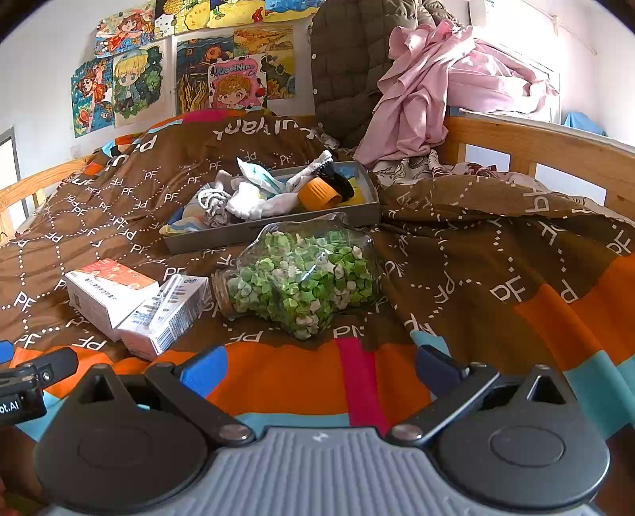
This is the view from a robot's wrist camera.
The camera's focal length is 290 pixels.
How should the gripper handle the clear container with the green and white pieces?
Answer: Grip it gently but securely around its body, since it looks breakable and could roll or spill.
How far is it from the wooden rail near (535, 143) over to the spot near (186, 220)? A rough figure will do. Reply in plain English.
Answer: Straight-line distance, the wooden rail near (535, 143) to the spot near (186, 220): 578 millimetres.
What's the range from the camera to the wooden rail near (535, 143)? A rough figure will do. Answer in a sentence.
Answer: Along the camera's viewing axis, the wooden rail near (535, 143) is 329 millimetres out.
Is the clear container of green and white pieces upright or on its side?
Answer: On its side
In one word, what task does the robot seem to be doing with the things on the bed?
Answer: Tidying
